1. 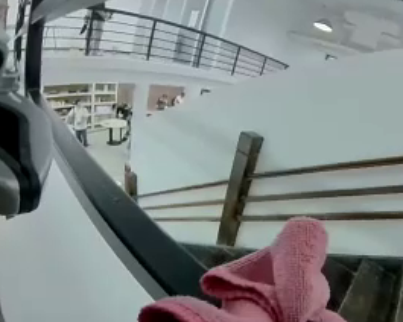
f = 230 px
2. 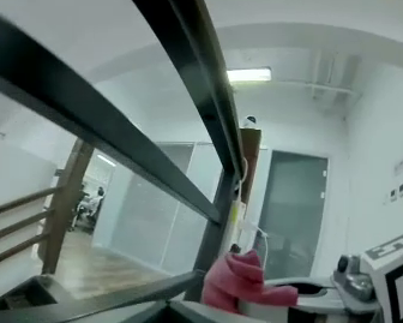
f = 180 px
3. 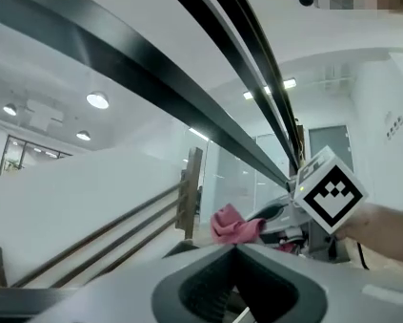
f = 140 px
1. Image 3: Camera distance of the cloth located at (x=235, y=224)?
0.20m
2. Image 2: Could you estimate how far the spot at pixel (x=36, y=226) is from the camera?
0.95m
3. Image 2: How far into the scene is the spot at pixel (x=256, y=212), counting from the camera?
2.41m
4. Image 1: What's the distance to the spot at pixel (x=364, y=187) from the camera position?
1.10m
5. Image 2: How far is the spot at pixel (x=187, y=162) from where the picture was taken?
3.06m
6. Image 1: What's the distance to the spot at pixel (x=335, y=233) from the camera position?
1.24m
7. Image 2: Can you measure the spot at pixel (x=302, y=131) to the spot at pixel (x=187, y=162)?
1.86m
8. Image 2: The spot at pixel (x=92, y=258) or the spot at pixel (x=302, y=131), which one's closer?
the spot at pixel (x=92, y=258)
